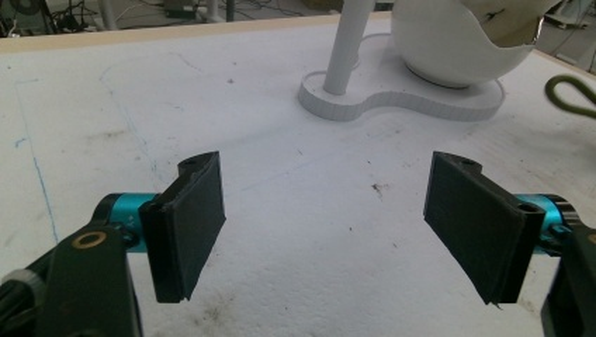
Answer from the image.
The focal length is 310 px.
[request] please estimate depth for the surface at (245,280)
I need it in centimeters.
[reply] That's 14.7 cm.
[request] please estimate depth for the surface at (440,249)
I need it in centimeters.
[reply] That's 18.1 cm.
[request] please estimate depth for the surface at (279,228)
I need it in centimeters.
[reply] That's 17.2 cm.
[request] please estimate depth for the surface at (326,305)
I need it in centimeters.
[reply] That's 14.5 cm.
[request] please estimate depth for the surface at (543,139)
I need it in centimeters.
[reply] That's 30.0 cm.
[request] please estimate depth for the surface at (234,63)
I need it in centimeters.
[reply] That's 29.7 cm.
